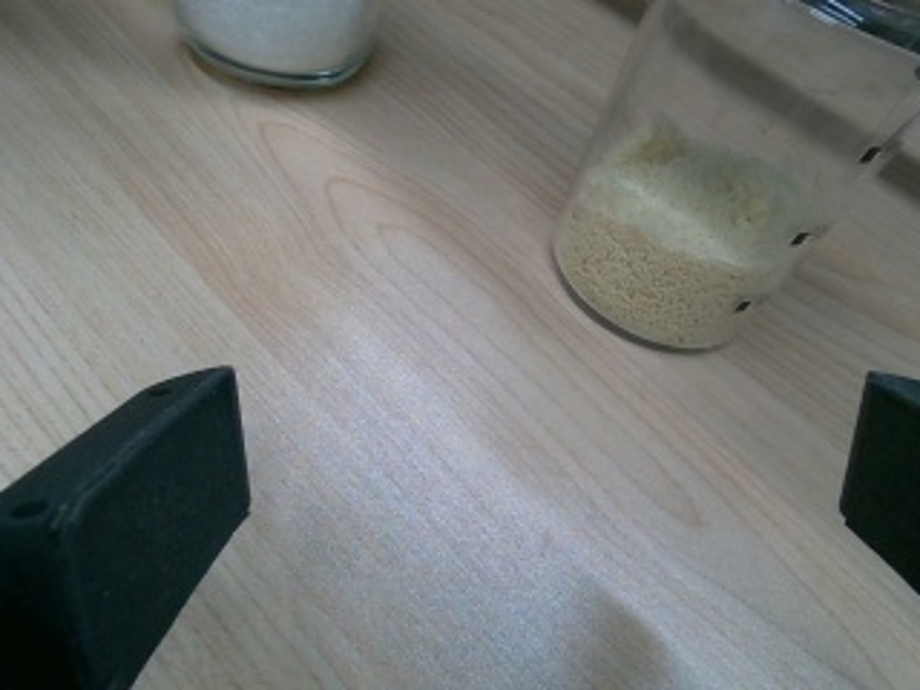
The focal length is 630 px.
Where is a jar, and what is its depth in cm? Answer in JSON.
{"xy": [274, 41], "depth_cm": 17.8}
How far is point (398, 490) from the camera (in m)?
0.118
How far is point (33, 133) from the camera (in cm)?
15.3
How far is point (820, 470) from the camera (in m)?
0.148
